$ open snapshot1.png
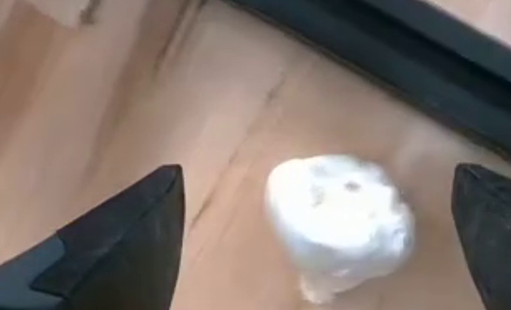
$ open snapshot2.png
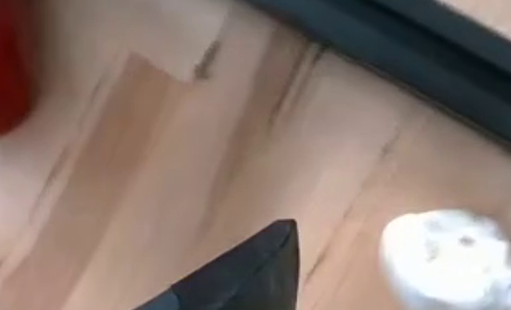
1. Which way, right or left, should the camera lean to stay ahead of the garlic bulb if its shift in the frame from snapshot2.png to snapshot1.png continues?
left
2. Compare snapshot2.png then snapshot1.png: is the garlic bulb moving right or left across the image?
left
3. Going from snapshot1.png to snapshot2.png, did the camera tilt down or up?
up
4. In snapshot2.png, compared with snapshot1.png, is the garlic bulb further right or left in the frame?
right
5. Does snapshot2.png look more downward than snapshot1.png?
no
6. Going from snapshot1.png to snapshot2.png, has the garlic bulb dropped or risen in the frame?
dropped
